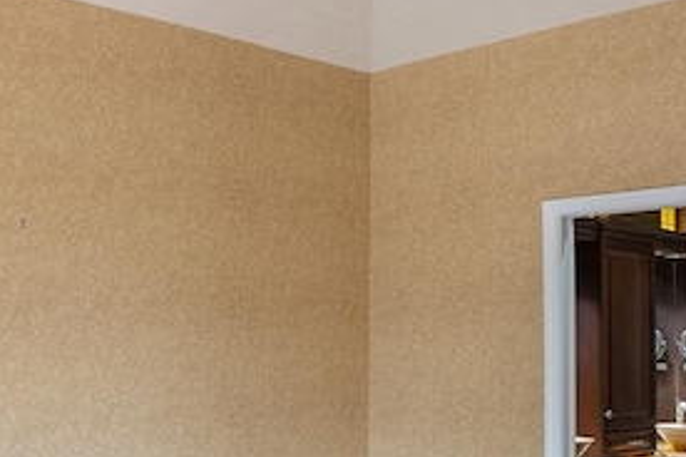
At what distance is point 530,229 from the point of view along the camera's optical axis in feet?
15.3

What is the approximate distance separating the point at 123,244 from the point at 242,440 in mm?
1037

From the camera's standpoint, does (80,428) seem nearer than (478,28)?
Yes

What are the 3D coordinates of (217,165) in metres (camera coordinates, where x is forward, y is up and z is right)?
(4.54, 0.27, -0.55)

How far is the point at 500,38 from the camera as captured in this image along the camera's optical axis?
478 cm

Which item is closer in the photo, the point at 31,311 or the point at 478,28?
the point at 31,311

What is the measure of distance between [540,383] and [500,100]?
4.11 feet

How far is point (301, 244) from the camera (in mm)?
4882

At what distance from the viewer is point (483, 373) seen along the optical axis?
4.73 m

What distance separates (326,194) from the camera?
5.02 m

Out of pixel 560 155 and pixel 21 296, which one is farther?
pixel 560 155

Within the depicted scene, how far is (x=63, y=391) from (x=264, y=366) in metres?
1.04

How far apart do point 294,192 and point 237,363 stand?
86cm

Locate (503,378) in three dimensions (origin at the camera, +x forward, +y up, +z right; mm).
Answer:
(4672, -658, 689)

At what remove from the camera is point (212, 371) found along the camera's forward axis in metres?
4.43

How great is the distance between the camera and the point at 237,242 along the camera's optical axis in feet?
15.1

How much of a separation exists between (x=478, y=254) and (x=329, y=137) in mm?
896

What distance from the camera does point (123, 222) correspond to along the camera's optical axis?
416cm

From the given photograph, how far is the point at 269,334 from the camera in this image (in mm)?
4685

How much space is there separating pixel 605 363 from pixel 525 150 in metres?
1.97

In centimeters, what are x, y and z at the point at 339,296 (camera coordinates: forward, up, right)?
(503, -33, -2)
